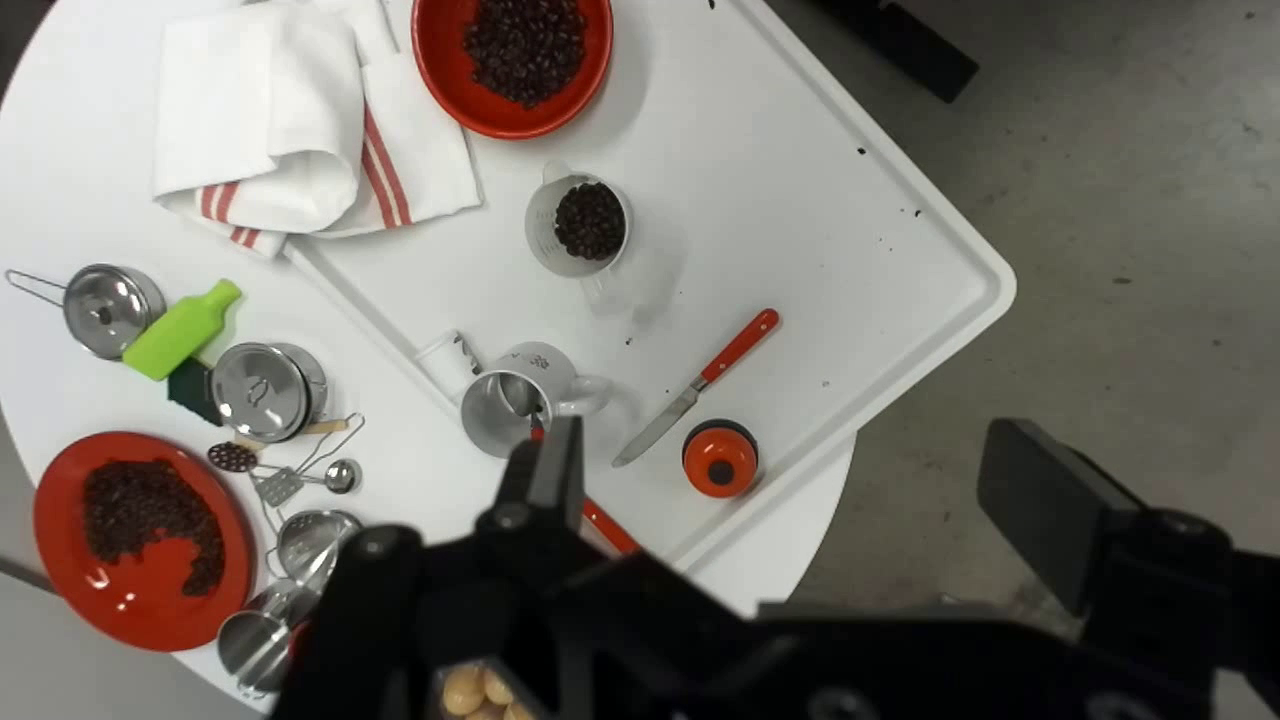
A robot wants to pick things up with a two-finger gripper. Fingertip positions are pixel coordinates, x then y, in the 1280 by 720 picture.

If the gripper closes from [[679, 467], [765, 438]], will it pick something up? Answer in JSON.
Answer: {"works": true}

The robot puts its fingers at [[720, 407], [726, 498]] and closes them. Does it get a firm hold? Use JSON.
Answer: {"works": true}

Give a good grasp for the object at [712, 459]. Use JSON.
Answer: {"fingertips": [[673, 448], [767, 459]]}

